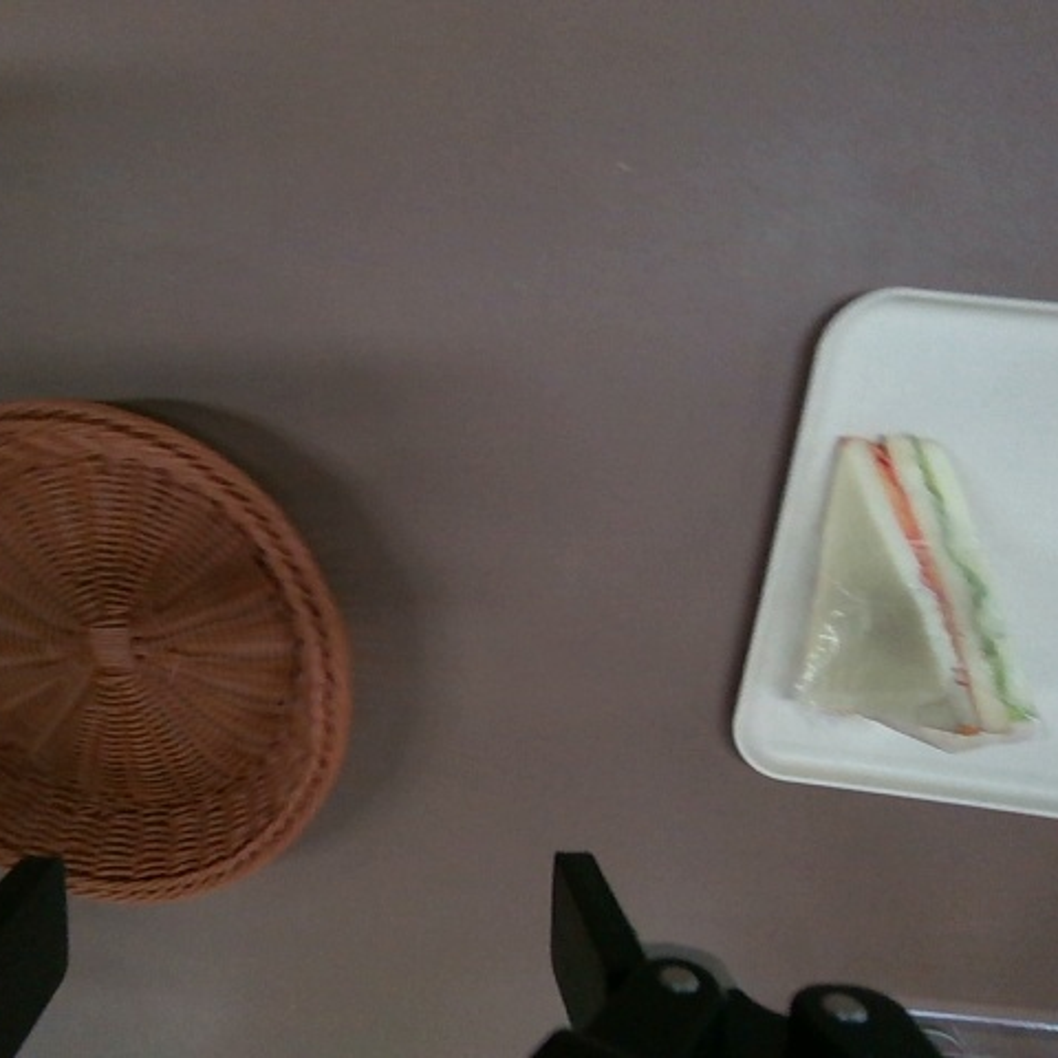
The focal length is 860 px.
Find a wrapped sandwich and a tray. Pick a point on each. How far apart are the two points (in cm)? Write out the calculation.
Wrapped sandwich: pixel (911, 598), depth ~ 44.2 cm
Tray: pixel (1043, 364), depth ~ 40.9 cm
Offset in the image plane ~ 12.3 cm
Depth offset = 44.2 - 40.9 = 3.3 cm
Distance = sqrt(offset in the image plane**2 + depth offset**2) = sqrt(12.3**2 + 3.3**2) = 12.7 cm
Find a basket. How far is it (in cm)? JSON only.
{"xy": [84, 640], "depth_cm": 49.6}
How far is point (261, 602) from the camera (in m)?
0.474
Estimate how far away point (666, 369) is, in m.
0.431
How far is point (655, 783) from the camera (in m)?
0.499
